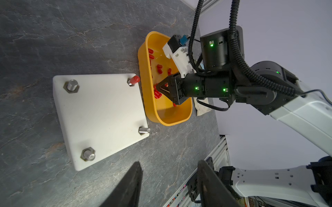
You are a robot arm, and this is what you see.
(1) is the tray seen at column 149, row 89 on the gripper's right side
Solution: Nope
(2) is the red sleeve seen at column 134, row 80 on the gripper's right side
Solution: Nope
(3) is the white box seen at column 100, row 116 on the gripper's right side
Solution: Nope
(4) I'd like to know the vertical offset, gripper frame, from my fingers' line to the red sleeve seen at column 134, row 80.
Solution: 3.3 cm up
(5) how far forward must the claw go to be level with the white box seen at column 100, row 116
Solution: About 7.0 cm
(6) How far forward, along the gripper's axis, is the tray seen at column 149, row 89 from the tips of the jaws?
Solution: About 21.2 cm
